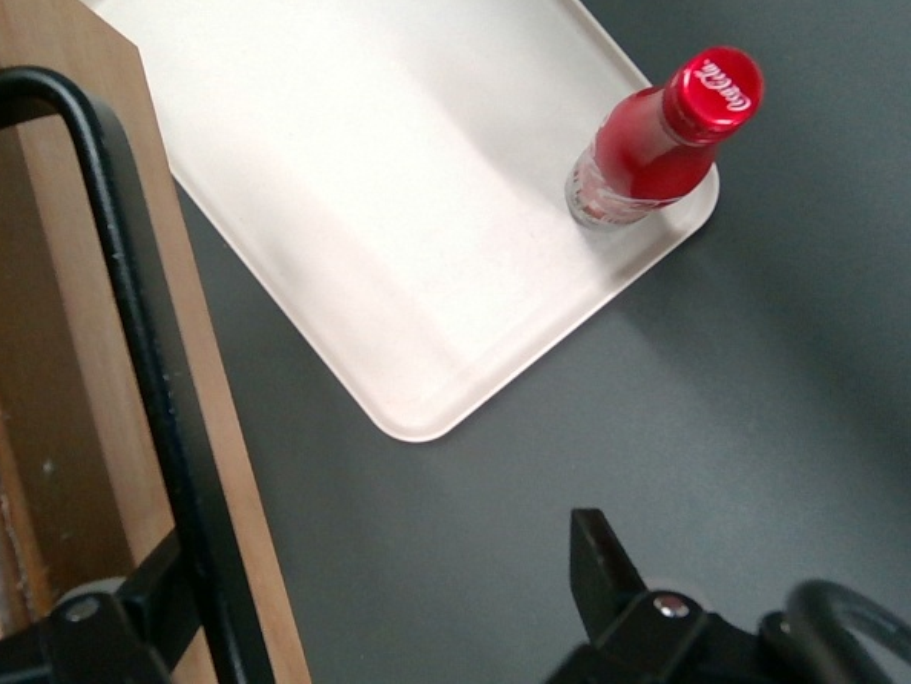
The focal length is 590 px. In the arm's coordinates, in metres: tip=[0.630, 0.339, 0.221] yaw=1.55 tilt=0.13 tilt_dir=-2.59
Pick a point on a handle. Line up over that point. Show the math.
Handle: at (6, 97)
Going straight down, the gripper lands at: (440, 389)
Gap right in the image ~ -0.074 m
Gap up in the image ~ 0.102 m
Image right, in the arm's axes = (cos(yaw), sin(yaw)) = (cos(1.55), sin(1.55)) = (0.021, 1.000)
Image up, in the arm's axes = (-sin(yaw), cos(yaw)) = (-1.000, 0.021)
Move = gap right * image right + gap up * image up = -0.074 * (0.021, 1.000) + 0.102 * (-1.000, 0.021) = (-0.104, -0.072) m
Target = tip + move = (0.630, 0.339) + (-0.104, -0.072) = (0.526, 0.267) m
Length of the move = sqrt((-0.104)**2 + (-0.072)**2) = 0.126 m
Lined up already (within 0.02 m)? 0.126 >= 0.02, so no
